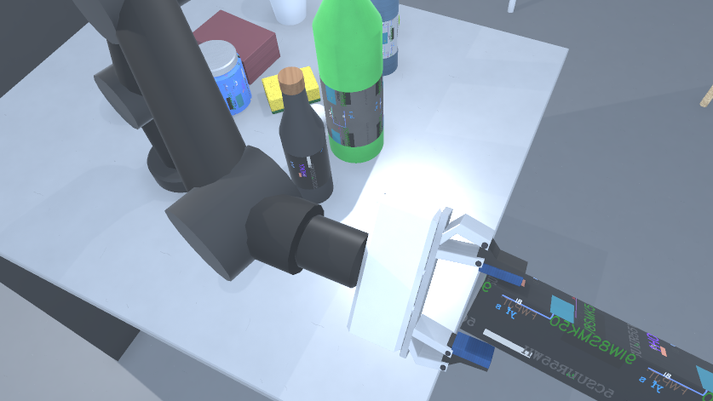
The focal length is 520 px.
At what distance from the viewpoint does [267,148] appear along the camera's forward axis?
850mm

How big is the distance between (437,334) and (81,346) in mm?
1591

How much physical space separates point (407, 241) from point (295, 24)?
2.453 feet

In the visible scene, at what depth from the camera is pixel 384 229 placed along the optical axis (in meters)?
0.396

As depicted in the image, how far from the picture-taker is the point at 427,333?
0.416 m

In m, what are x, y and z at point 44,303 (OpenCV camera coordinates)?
(-0.754, 0.249, 1.274)

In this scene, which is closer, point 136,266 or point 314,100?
point 136,266

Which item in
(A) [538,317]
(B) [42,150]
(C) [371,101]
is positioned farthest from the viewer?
(B) [42,150]

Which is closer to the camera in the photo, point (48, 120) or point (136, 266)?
point (136, 266)

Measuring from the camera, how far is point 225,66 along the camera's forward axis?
81.1cm

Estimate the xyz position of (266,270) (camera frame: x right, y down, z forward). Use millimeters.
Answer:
(-126, 97, 729)

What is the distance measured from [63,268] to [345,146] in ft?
1.445

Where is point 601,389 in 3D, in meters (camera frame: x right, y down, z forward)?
(0.171, 0.132, 0.362)

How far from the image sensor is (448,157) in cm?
82.2

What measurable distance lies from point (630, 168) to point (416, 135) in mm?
1416

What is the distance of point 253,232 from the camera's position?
16.67 inches

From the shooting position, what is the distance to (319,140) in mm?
681

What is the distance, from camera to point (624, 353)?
34.7 cm

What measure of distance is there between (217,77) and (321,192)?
0.251 m

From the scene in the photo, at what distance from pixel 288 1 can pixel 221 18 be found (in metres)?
0.127

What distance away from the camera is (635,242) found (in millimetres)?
1757

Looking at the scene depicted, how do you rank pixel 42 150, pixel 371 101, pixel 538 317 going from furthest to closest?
pixel 42 150 > pixel 371 101 > pixel 538 317
